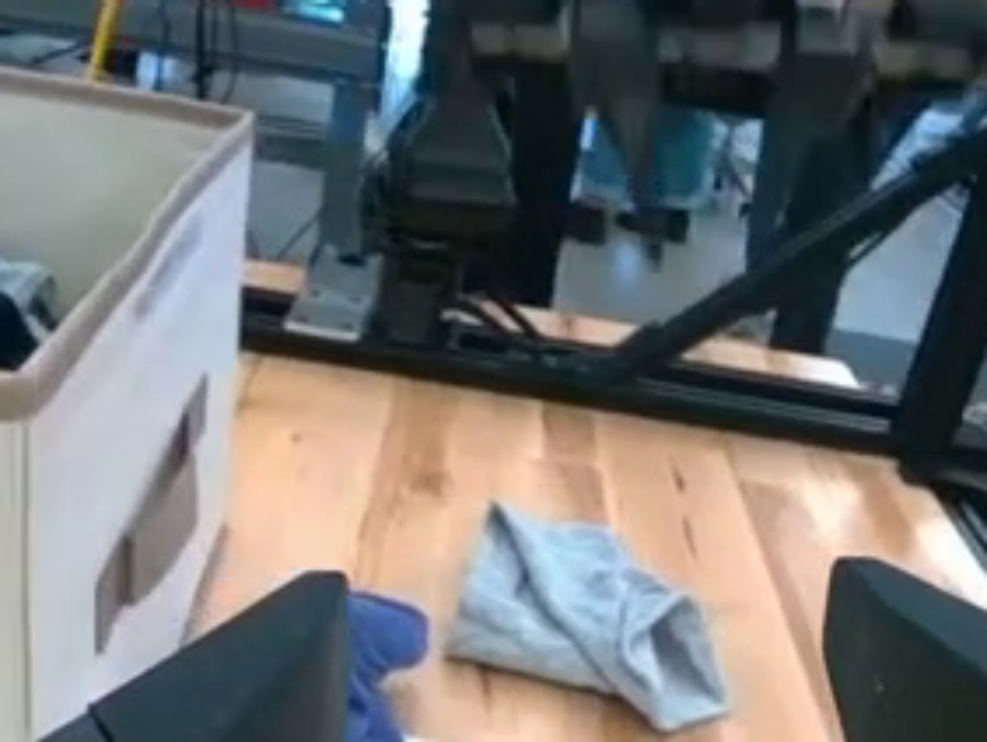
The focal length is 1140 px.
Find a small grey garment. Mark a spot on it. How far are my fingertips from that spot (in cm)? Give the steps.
Where the fingertips would meet: at (600, 625), depth ≈ 11.0 cm
Small grey garment: at (589, 624), depth ≈ 51.5 cm
Ahead = object depth - fingertip depth = 51.5 - 11.0 = 40.5 cm
Right of the fingertips ≈ 3.3 cm
Down from the fingertips ≈ 7.1 cm
Distance = √(ahead² + right² + down²) = √(40.5² + 3.3² + 7.1²) = 41.2 cm
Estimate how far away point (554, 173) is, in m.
1.30
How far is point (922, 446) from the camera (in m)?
0.84
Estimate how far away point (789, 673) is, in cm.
57.2
